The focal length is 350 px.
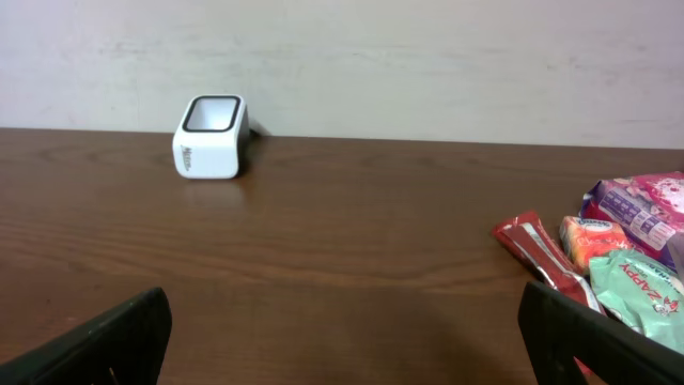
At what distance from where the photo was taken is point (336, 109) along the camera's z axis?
586mm

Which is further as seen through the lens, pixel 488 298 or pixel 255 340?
pixel 488 298

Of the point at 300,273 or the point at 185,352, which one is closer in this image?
the point at 185,352

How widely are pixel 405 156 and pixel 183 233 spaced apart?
33.9cm

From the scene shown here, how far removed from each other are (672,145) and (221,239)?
0.721 meters

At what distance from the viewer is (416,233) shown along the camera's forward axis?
386mm

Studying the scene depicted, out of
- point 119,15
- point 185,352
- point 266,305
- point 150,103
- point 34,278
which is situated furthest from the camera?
point 150,103

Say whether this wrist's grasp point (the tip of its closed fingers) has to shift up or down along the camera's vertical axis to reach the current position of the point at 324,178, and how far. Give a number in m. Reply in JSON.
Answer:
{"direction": "up", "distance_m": 0.053}

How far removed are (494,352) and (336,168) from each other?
32.6 centimetres

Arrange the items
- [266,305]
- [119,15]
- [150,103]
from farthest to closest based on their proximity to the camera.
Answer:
1. [150,103]
2. [119,15]
3. [266,305]

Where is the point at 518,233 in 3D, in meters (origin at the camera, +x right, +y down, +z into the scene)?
(0.178, 0.042, 0.341)

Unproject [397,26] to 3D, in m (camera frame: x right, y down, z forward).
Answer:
(0.087, -0.245, 0.513)

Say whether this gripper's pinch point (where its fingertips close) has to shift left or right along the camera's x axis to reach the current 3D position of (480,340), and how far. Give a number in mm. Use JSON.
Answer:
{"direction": "right", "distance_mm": 112}

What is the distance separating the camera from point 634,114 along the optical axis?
55.3cm

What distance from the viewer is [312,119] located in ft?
1.962

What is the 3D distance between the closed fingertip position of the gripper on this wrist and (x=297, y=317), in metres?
0.215

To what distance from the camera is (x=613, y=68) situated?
0.521 metres

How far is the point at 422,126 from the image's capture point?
0.589m

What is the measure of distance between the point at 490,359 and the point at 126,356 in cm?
25.7

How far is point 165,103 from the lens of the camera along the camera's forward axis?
0.603 m

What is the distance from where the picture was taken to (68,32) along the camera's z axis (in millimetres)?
556

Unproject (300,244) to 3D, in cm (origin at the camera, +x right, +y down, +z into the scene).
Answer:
(-4.1, 5.8, 37.5)

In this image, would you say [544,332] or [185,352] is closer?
[544,332]

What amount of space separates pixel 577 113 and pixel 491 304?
426mm

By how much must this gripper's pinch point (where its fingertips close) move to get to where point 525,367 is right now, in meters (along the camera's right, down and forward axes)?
(0.137, 0.094, 0.157)

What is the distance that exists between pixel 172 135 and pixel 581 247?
635 millimetres

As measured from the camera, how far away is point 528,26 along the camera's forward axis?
50.0 centimetres
